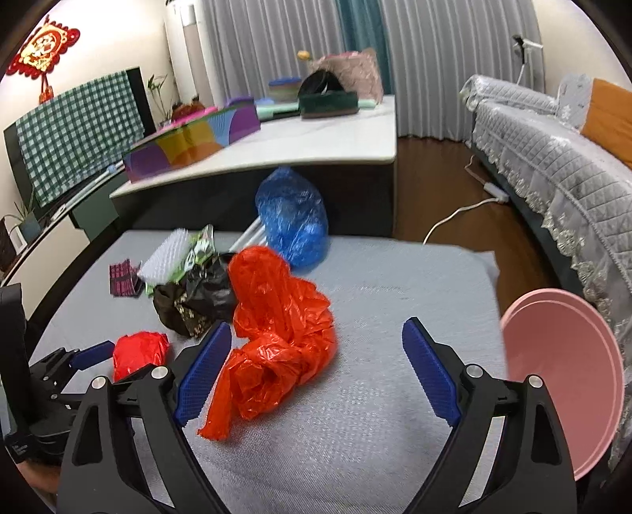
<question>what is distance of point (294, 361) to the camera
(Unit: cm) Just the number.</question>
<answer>13.9</answer>
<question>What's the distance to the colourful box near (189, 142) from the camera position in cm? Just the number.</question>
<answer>31.7</answer>
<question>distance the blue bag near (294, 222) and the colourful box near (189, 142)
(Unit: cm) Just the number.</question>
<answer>23.9</answer>
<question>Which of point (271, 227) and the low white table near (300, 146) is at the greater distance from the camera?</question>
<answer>low white table near (300, 146)</answer>
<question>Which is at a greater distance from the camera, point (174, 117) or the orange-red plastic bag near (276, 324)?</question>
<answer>point (174, 117)</answer>
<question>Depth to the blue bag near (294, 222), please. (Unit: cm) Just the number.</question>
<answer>25.4</answer>
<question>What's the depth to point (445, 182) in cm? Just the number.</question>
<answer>105.3</answer>
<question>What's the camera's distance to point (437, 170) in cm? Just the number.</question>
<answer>117.6</answer>
